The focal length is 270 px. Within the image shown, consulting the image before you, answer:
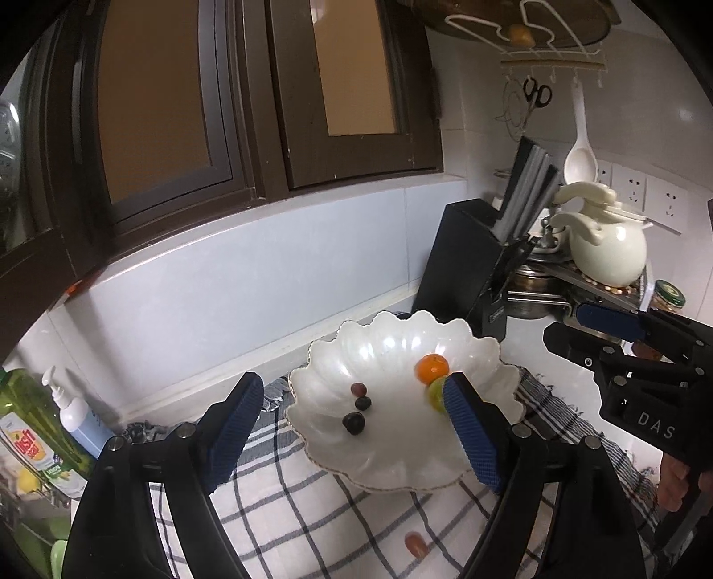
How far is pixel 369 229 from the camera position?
1.420 feet

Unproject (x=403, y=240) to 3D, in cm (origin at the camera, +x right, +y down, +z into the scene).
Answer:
(9.0, -11.3, 48.0)

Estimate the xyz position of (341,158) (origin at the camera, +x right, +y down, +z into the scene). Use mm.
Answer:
(-21, -246, 422)

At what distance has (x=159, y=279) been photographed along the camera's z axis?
0.932ft

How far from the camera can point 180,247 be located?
288 mm

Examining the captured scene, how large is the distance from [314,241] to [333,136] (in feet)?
0.62

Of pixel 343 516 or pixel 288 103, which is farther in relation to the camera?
pixel 288 103

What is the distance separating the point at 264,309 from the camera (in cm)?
38.9

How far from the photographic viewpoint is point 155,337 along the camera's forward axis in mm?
305

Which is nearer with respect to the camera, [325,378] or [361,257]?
[325,378]

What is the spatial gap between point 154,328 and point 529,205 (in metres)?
0.52

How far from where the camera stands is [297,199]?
0.39 m

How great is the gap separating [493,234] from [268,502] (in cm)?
42.4

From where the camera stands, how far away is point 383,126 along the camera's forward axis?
45.7 centimetres

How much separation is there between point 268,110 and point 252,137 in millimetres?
50

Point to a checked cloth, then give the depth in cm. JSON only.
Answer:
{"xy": [290, 503], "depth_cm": 24.5}

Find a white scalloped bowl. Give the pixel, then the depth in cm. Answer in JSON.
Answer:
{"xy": [388, 352], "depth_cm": 41.9}

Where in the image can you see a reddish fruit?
(415, 544)

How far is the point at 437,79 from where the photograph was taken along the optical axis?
0.43m

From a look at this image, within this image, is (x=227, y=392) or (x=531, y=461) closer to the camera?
(x=531, y=461)
